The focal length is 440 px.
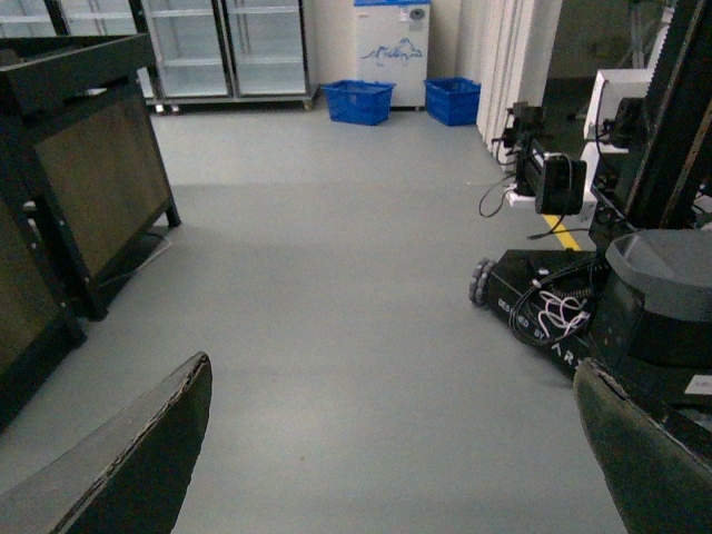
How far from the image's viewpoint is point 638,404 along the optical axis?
82mm

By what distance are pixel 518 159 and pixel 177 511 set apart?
4.150 feet

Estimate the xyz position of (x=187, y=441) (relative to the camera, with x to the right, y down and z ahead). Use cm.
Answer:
(-3.3, 3.3, 8.7)

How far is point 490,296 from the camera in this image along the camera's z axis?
4.018 ft

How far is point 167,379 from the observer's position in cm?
8.4

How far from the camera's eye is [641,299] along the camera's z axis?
2.524 ft

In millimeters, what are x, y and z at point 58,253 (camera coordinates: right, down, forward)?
(-789, -51, 1163)

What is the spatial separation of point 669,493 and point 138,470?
88mm

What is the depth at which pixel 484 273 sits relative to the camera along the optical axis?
1257 mm

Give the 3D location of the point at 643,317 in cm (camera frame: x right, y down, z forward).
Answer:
(50.0, 7.9, 76.5)

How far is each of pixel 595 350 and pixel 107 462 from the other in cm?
100.0

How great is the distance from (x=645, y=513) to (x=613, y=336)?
0.883 m

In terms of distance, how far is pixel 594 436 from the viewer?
92 mm

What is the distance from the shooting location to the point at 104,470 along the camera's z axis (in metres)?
0.065

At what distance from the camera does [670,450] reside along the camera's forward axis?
7.2 centimetres

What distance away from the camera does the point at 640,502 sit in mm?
80
